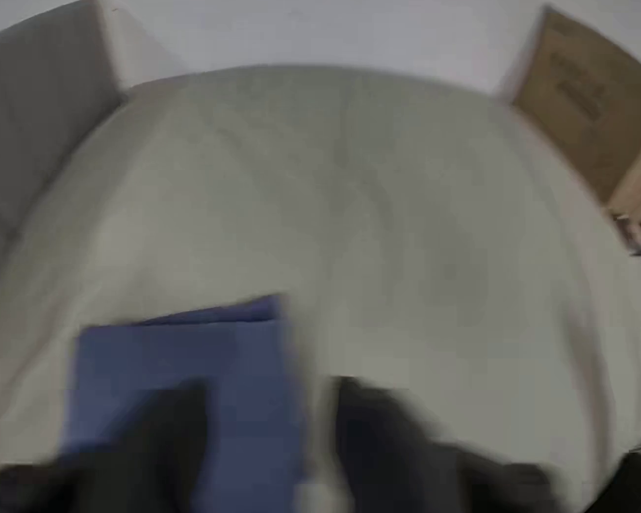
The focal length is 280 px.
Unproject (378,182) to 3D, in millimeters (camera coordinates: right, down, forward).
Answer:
(100, -122, 453)

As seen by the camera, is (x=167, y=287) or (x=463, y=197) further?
(x=463, y=197)

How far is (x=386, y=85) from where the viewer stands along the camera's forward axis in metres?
0.801

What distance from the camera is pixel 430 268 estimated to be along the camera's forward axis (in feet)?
1.198

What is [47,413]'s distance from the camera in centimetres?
16.1

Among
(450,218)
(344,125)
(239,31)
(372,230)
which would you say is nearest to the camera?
(372,230)

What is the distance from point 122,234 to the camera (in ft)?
1.024

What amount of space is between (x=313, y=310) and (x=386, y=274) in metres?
0.107

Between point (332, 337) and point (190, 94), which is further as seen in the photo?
point (190, 94)

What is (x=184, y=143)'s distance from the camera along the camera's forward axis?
0.451 metres

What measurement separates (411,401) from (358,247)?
0.648 feet

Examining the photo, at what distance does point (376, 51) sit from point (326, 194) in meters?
0.703

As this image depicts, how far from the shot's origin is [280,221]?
1.204ft

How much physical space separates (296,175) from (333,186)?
60 millimetres

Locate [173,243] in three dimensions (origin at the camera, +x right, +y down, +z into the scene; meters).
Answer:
(-0.185, -0.018, 0.319)

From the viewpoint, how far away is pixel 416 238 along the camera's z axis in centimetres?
39.2

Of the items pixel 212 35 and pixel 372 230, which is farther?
pixel 212 35

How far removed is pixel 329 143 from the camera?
1.657 feet

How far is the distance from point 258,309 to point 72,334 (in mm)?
224

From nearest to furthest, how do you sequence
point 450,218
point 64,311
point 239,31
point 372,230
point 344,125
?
point 64,311 < point 372,230 < point 450,218 < point 344,125 < point 239,31

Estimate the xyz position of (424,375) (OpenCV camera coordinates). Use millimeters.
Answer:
(118, 126, 278)

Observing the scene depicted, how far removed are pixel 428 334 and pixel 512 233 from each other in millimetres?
308

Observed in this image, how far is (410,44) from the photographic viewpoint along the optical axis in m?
0.745
